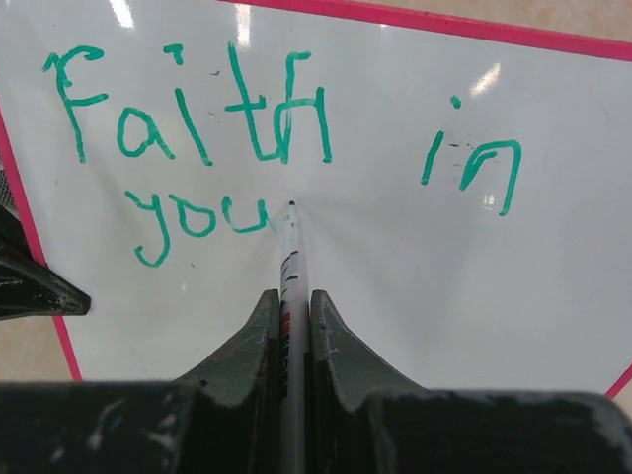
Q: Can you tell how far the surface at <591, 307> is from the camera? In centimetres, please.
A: 22 centimetres
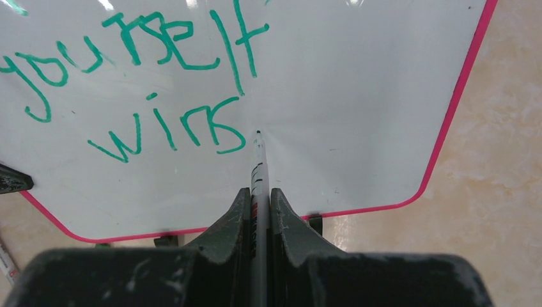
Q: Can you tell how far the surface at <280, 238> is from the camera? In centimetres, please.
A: 8 centimetres
